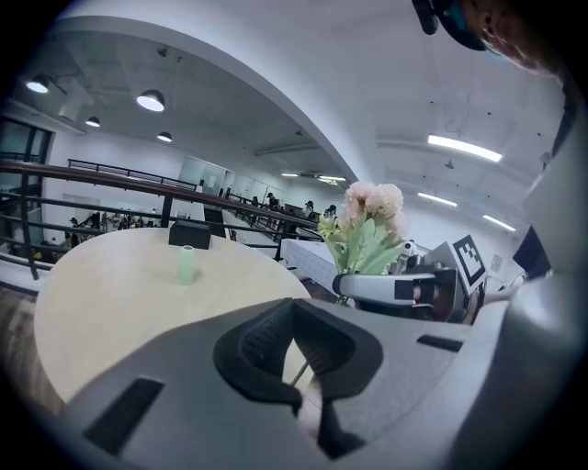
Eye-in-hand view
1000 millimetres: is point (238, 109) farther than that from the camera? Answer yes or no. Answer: Yes.
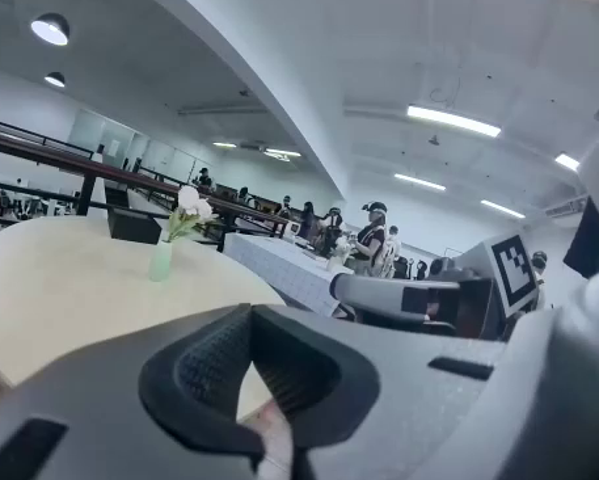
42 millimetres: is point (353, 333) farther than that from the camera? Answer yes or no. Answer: Yes.
